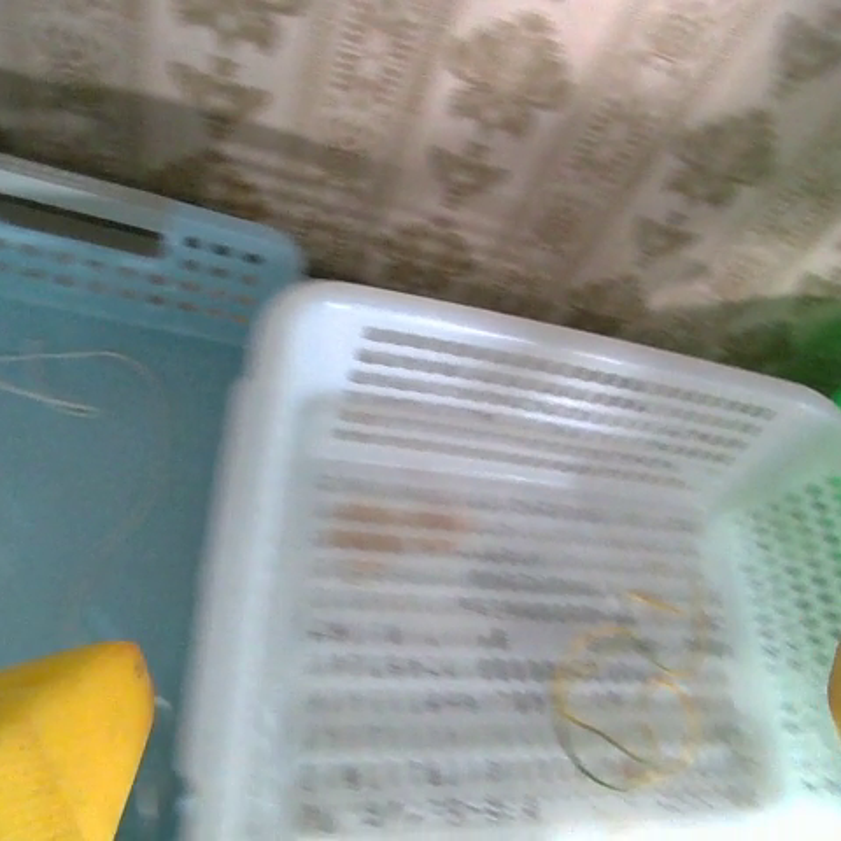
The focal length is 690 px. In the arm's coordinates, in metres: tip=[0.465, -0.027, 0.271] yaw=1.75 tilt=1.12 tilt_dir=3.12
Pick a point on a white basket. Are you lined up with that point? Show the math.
White basket: pixel (463, 489)
Where the gripper would land if it went straight down: (262, 828)
Offset right in the picture ≈ 0.084 m
Offset up in the picture ≈ 0.174 m
Picture right, in the arm's axes = (cos(yaw), sin(yaw)) = (cos(1.75), sin(1.75)) = (-0.178, 0.984)
Picture up, in the arm's axes = (-sin(yaw), cos(yaw)) = (-0.984, -0.178)
Move = offset right × picture right + offset up × picture up = 0.084 × (-0.178, 0.984) + 0.174 × (-0.984, -0.178) = (-0.186, 0.052) m
Goal = tip + move = (0.465, -0.027) + (-0.186, 0.052) = (0.279, 0.025) m
Distance to move = √((-0.186)² + 0.052²) = 0.193 m
Lined up (within 0.02 m)? 0.193 ≥ 0.02, so no
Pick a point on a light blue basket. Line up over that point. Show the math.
Light blue basket: pixel (58, 512)
Where the gripper would land if it went straight down: (262, 828)
Offset right in the picture ≈ -0.113 m
Offset up in the picture ≈ 0.123 m
Picture right, in the arm's axes = (cos(yaw), sin(yaw)) = (cos(1.75), sin(1.75)) = (-0.178, 0.984)
Picture up, in the arm's axes = (-sin(yaw), cos(yaw)) = (-0.984, -0.178)
Move = offset right × picture right + offset up × picture up = -0.113 × (-0.178, 0.984) + 0.123 × (-0.984, -0.178) = (-0.101, -0.133) m
Goal = tip + move = (0.465, -0.027) + (-0.101, -0.133) = (0.364, -0.160) m
Distance to move = √((-0.101)² + (-0.133)²) = 0.167 m
Lined up before the move (within 0.02 m)? 0.167 ≥ 0.02, so no
